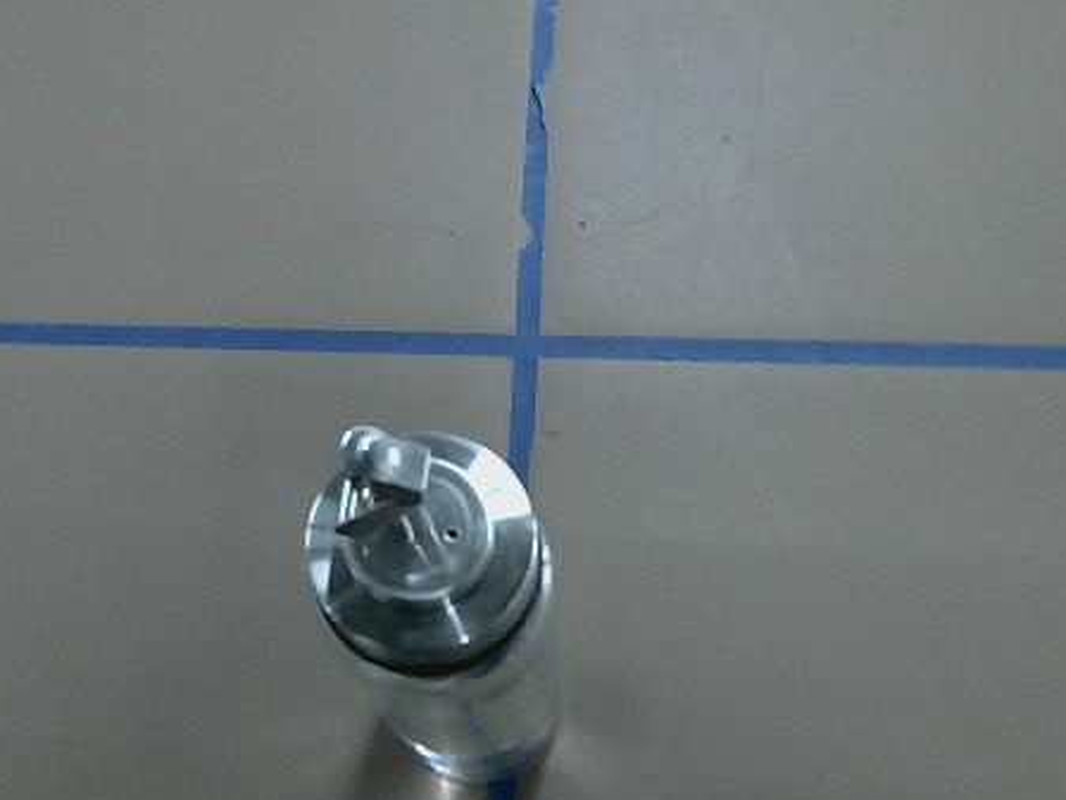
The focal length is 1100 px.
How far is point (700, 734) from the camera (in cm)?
37.8
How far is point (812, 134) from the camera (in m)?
0.47
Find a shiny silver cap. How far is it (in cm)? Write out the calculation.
Pixel: (422, 539)
Opposite edges: (411, 673), (433, 434)
Size in pixels = √((433 - 411)² + (673 - 434)²) = 240 px
Actual size ≈ 5.3 cm
Distance = focal length · actual size / size in pixels = 1100 · 5.3 / 240 = 24.3 cm
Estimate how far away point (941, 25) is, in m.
0.48
